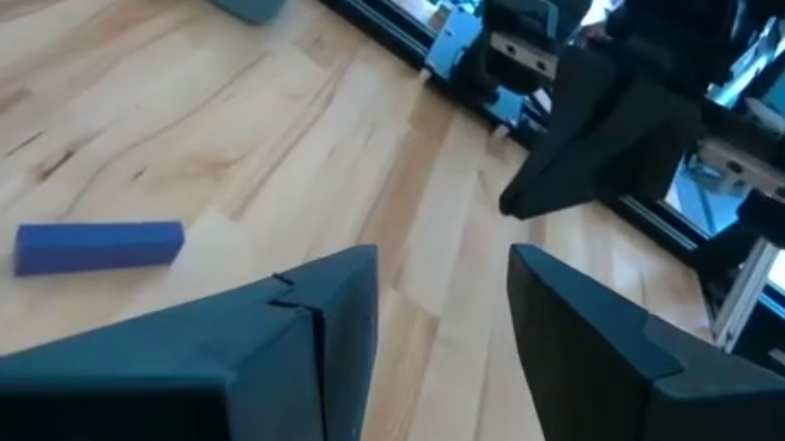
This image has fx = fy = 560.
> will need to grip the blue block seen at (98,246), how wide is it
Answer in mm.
24 millimetres or so.
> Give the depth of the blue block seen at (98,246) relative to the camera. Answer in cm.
Roughly 27.6 centimetres.
